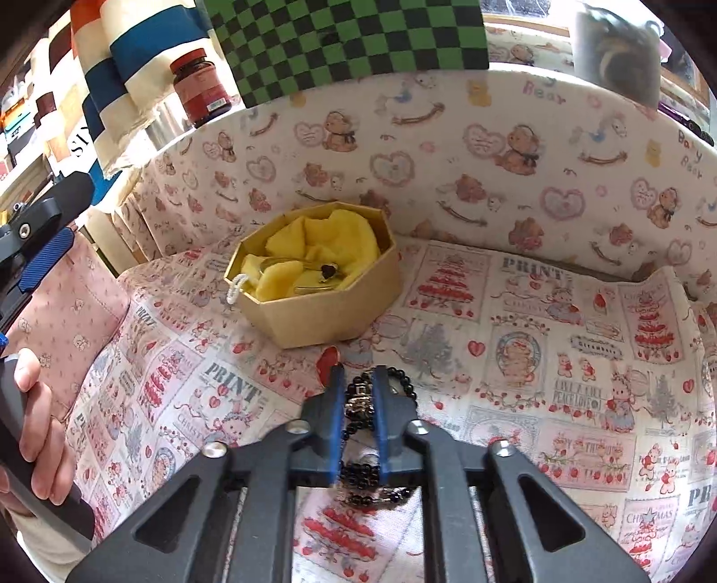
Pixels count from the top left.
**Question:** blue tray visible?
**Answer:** no

**Question:** Quick one: how much further out is the point at column 408, row 383 than the point at column 372, row 480? Report lengths in millimetres. Roughly is fine. Don't use digits.
**Answer:** thirty-three millimetres

**Question:** 60 millimetres — is the printed cloth located at column 537, row 359 closer than that to the camera?
**Answer:** no

